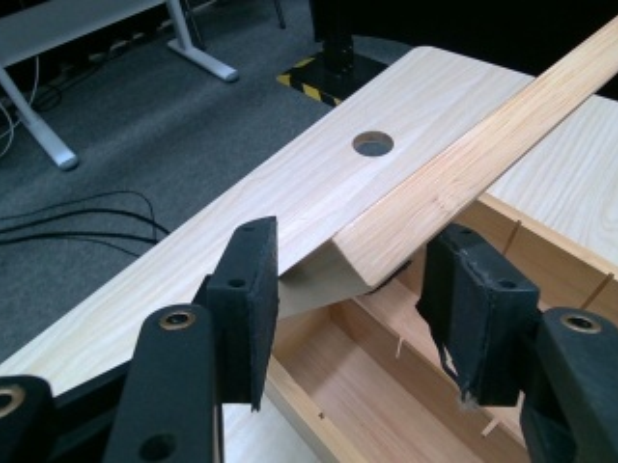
Relative to the camera, point (458, 122) sits at a depth of 52 cm.
The Euclidean distance from point (265, 438) to point (458, 122) measures 42 cm.
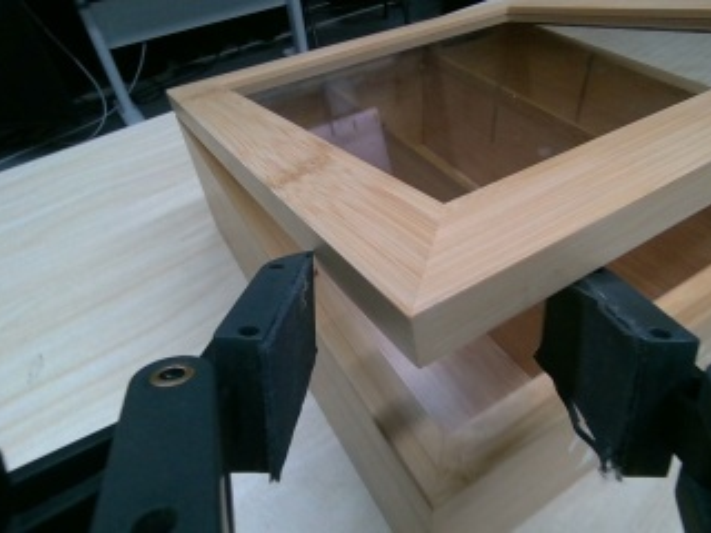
Relative to the camera, point (25, 54) sits at a depth of 150 cm.
The Euclidean distance from point (3, 367) to point (25, 54) measures 165 cm.
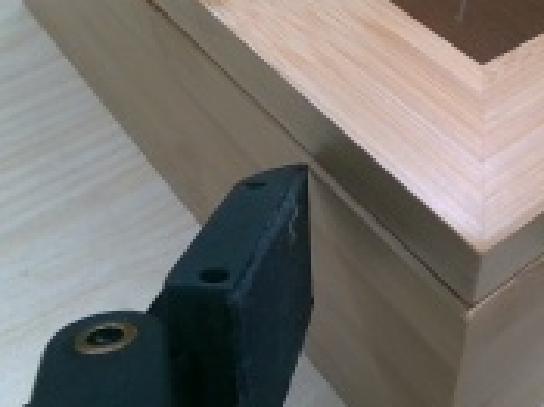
Relative to the camera, point (132, 256) sits at a depth of 19 cm.
The Euclidean distance from point (88, 302) to the tea box at pixel (492, 169) measures 13 cm.
